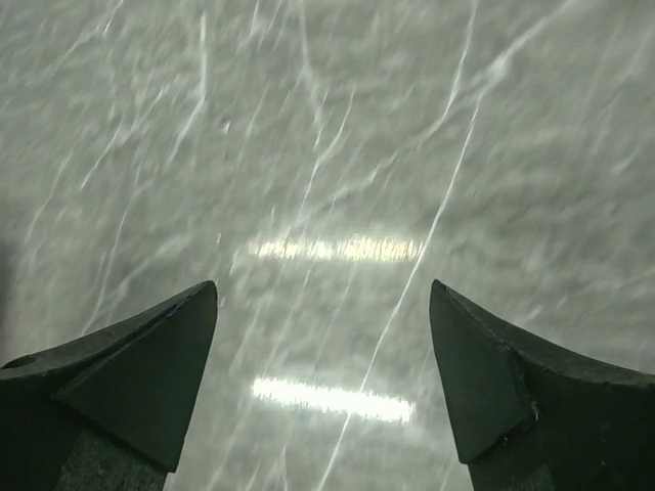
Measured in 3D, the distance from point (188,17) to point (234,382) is 0.359 meters.
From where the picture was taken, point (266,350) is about 0.326 meters away.
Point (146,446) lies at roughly 0.096 meters from the camera.
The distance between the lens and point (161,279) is 0.377 meters.
